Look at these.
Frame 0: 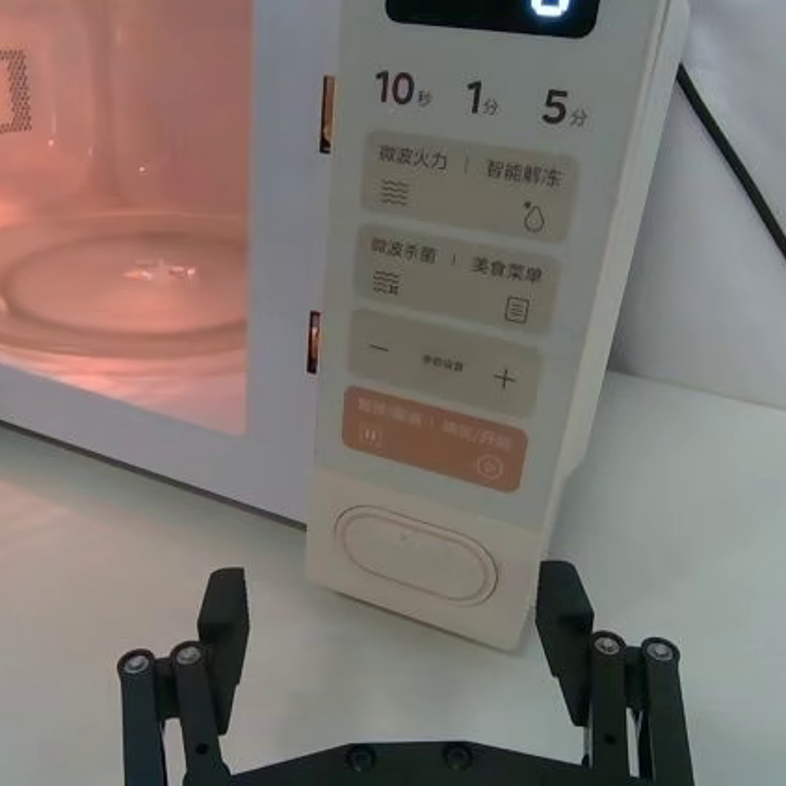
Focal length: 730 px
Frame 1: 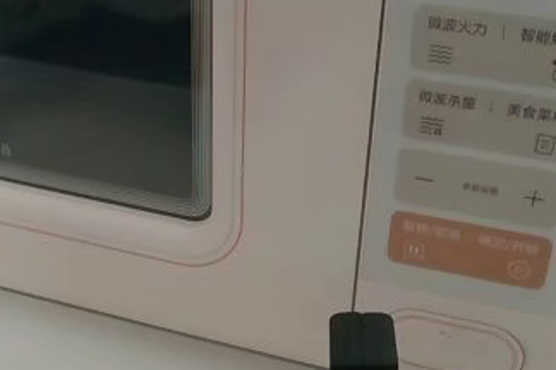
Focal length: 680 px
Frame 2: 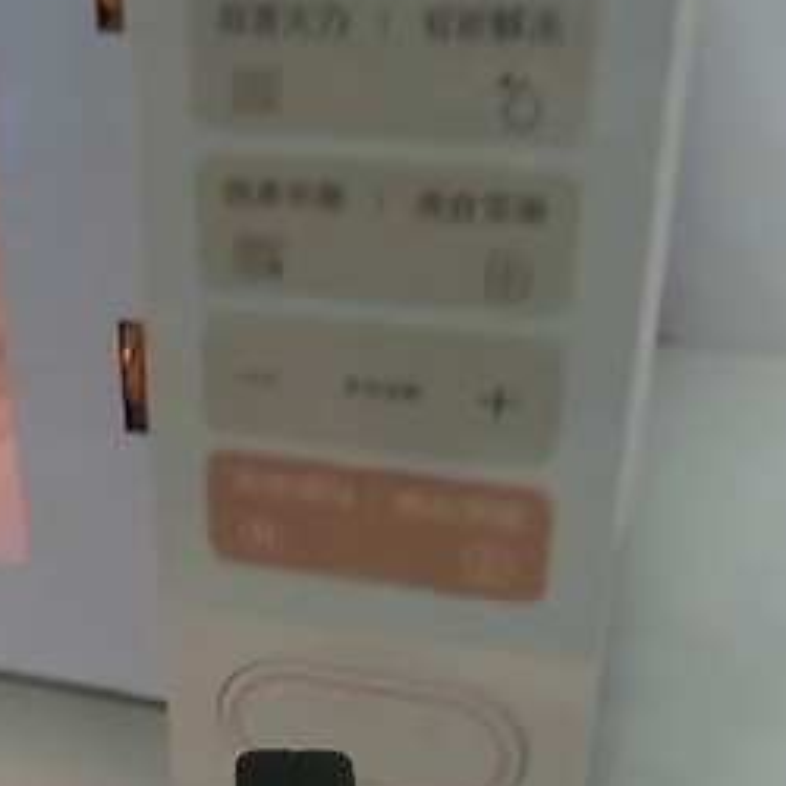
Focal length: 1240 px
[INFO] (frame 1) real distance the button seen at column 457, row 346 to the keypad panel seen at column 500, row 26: 5in.
